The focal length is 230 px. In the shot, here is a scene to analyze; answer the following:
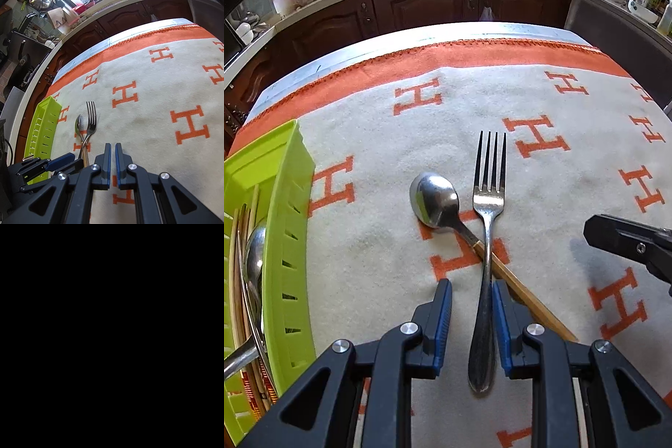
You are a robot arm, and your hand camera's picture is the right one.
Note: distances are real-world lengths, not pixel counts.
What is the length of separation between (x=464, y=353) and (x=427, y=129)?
0.164 metres

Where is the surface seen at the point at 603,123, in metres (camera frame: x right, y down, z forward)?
(0.156, -0.107, 0.174)

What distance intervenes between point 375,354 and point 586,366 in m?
0.079

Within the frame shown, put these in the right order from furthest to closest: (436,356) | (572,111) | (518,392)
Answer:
(572,111) → (518,392) → (436,356)

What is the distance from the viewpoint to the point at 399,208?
0.486 feet

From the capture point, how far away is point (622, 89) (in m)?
0.206

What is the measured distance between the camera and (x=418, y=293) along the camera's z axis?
0.417ft

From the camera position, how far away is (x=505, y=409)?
9.6 cm

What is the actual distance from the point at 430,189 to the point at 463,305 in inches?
2.90

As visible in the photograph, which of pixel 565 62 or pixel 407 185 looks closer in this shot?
pixel 407 185

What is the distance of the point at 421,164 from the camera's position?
0.525ft

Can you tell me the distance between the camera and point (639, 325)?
0.105 metres

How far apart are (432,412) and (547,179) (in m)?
0.176

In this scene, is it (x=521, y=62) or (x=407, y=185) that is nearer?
(x=407, y=185)

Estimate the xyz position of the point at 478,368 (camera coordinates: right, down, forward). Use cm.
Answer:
(1.5, 8.0, 10.5)

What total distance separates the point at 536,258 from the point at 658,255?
0.246ft

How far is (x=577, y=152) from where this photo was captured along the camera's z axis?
0.160m

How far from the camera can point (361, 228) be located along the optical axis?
0.145 metres

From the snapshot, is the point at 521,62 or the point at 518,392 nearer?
the point at 518,392

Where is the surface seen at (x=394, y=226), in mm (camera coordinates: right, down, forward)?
(-35, 2, 144)

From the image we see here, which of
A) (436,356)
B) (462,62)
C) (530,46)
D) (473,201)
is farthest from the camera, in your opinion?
(530,46)

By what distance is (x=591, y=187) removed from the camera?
0.481 feet

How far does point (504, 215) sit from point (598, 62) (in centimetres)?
34.0
